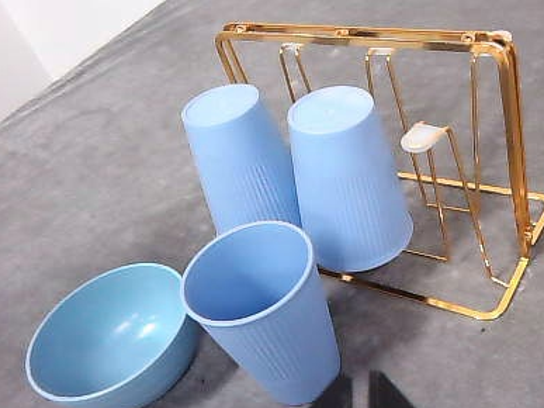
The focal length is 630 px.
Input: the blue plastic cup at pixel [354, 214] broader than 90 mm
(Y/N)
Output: N
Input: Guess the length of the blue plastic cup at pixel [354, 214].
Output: approximately 126 mm
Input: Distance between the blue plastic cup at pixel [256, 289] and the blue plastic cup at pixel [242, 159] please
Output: approximately 91 mm
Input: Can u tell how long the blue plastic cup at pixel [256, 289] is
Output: approximately 119 mm
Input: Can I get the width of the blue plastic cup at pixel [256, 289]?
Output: approximately 74 mm
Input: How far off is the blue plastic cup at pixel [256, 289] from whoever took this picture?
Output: approximately 422 mm
